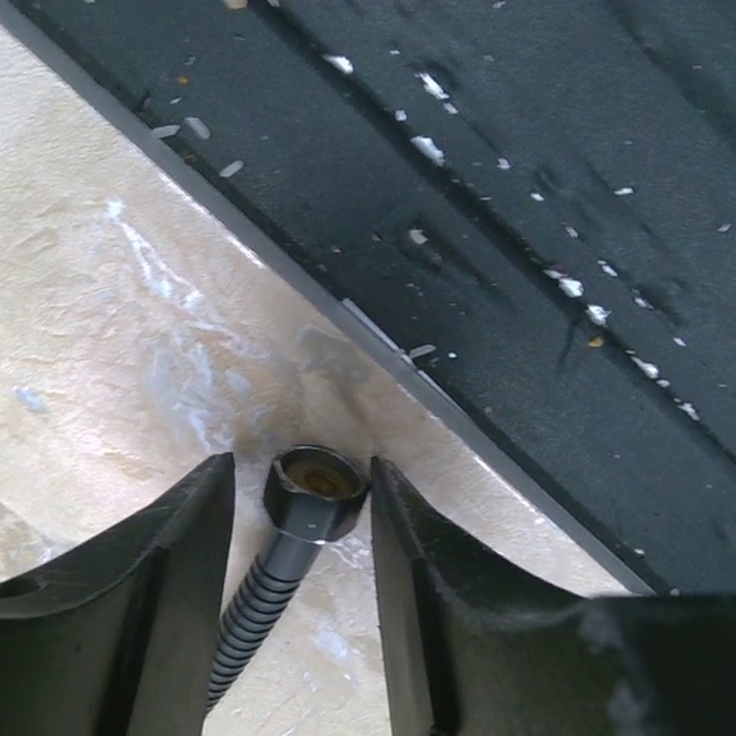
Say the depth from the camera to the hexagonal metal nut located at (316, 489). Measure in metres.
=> Roughly 0.136 metres.
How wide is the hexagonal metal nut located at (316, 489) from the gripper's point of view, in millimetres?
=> About 23 millimetres across.
